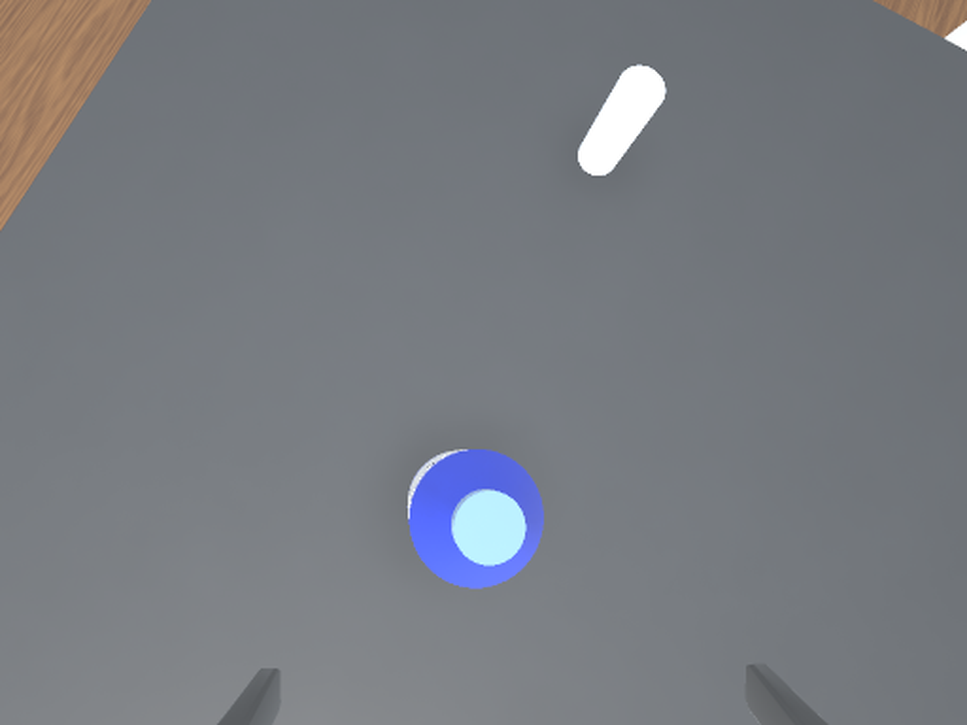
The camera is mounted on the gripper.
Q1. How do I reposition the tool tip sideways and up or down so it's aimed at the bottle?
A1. left by 0.7 cm, then up by 0.1 cm

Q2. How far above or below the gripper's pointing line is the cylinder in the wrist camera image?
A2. up by 20.1 cm

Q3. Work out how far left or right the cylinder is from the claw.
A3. right by 8.0 cm

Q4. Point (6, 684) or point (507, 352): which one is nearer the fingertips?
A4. point (507, 352)

